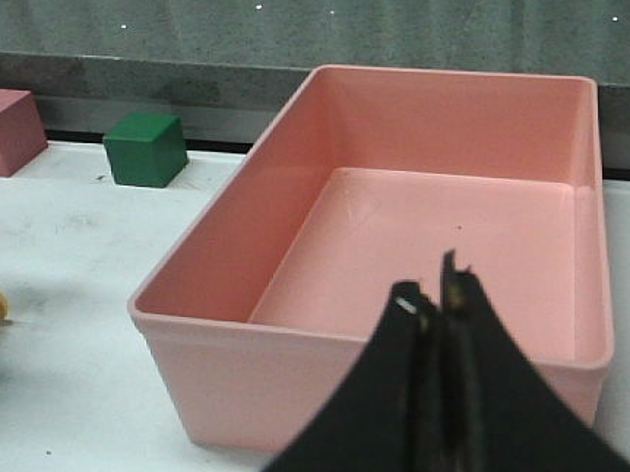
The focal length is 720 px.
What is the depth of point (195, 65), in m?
0.655
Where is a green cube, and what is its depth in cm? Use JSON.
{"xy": [146, 154], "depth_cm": 63.0}
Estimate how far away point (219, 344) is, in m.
0.353
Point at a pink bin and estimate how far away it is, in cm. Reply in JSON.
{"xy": [385, 168], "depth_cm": 65.2}
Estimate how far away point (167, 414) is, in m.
0.429
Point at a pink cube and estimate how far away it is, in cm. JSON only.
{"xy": [0, 124], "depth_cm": 65.4}
